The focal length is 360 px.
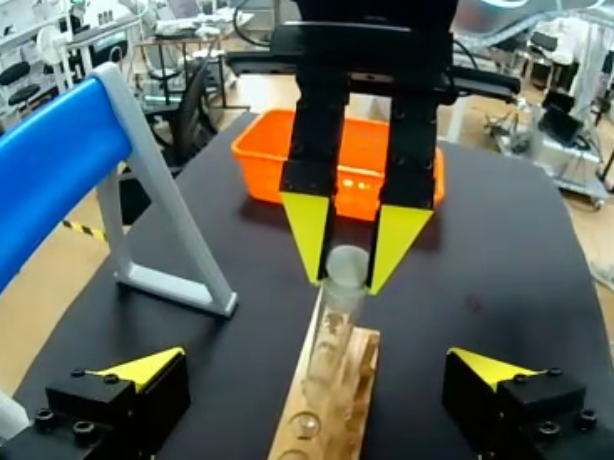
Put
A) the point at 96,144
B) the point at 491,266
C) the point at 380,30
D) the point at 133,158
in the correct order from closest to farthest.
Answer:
1. the point at 380,30
2. the point at 96,144
3. the point at 133,158
4. the point at 491,266

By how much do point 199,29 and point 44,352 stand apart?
1.80 m

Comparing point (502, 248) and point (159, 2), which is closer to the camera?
point (502, 248)

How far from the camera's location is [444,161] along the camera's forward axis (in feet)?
2.05

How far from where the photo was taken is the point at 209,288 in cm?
35.6

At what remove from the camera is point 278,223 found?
1.628ft

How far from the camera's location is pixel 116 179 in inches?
11.90

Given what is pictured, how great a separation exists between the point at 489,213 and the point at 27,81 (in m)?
4.48

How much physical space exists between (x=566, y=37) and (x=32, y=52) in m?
6.06

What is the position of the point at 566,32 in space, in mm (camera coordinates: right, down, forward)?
(2824, -2151, 2650)

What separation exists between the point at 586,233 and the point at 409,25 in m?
2.14

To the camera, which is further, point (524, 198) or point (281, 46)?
point (524, 198)

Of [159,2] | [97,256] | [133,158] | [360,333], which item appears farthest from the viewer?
[159,2]

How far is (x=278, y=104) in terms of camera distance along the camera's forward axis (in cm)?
267.1

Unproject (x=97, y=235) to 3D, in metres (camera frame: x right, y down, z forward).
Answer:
(-1.057, 0.029, 1.575)

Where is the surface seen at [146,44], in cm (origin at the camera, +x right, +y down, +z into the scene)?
(-88.0, -100.7, 160.1)

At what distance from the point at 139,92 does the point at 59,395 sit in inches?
123.04

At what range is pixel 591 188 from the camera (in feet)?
5.66

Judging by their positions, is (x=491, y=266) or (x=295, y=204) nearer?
(x=295, y=204)

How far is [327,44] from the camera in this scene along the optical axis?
13.7cm

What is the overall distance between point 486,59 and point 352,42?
1.67 meters

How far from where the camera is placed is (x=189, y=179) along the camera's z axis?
57.4 centimetres

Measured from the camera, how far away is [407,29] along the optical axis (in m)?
0.13
